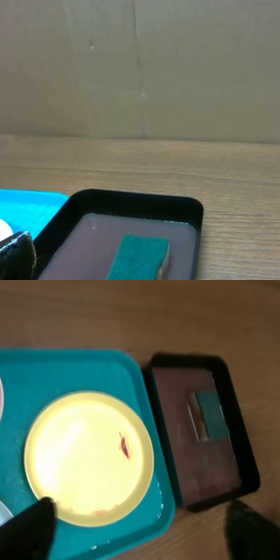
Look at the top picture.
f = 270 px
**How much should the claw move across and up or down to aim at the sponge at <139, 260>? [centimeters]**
2.4 centimeters to the left and 15.2 centimeters down

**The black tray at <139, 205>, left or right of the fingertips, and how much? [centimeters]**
3.2 centimeters to the left

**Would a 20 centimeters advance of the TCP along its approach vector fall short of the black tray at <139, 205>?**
Yes

